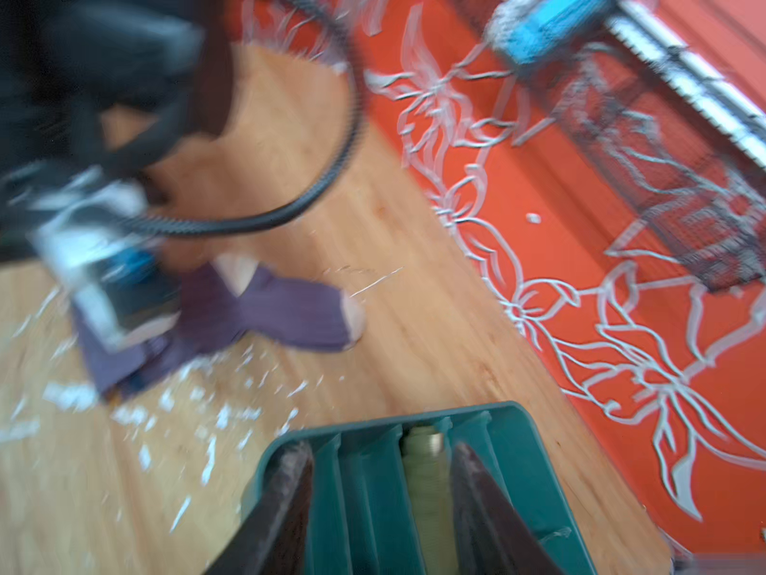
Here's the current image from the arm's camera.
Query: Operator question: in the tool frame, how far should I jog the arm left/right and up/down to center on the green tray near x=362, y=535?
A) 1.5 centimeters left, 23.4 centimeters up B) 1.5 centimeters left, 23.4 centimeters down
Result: B)
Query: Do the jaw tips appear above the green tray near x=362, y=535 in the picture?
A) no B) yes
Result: B)
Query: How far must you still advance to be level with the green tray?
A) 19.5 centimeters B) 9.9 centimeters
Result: B)
